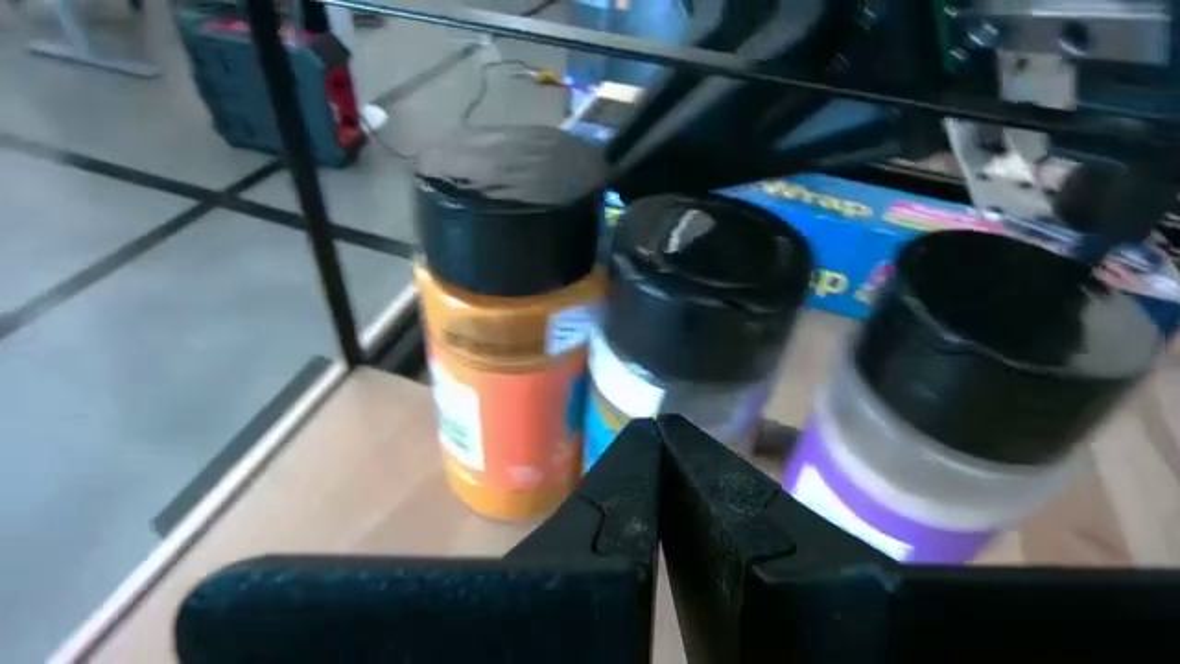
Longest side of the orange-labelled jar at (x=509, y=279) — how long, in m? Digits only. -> 0.112
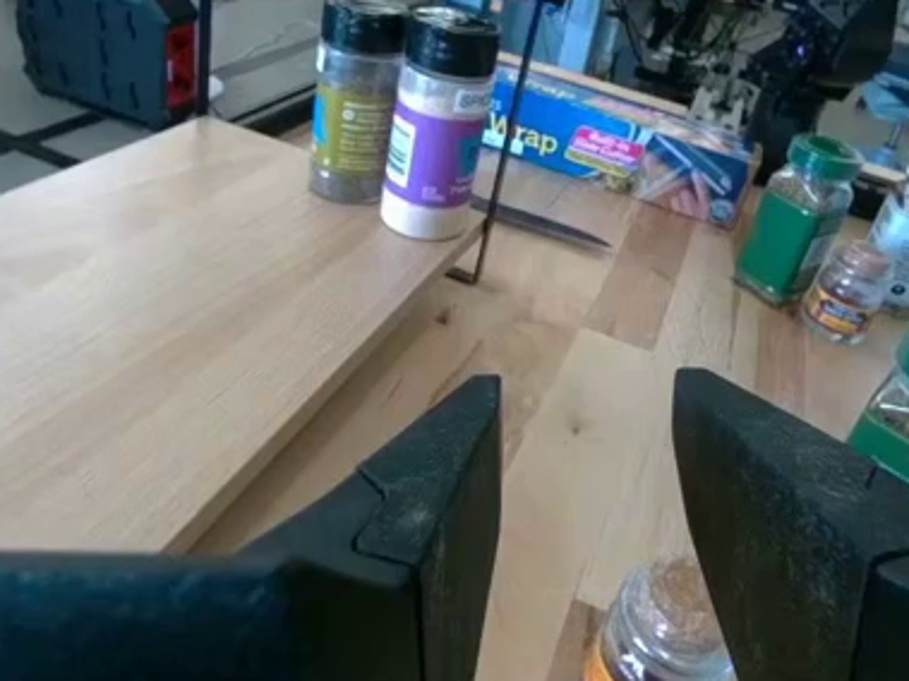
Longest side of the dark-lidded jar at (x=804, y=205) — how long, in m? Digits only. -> 0.108
